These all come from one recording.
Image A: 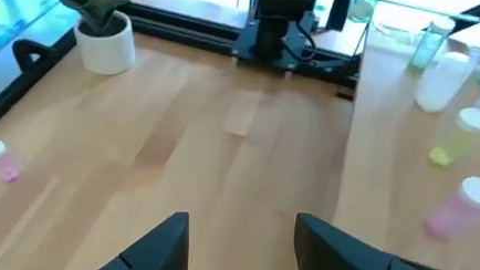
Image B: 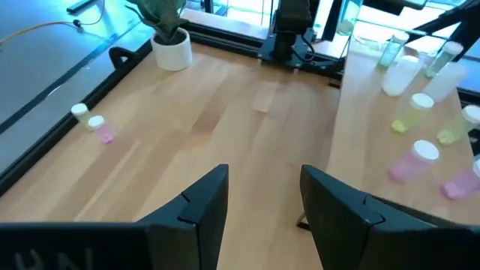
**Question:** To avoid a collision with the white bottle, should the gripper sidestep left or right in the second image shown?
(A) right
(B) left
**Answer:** B

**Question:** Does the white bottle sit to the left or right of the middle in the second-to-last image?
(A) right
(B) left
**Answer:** A

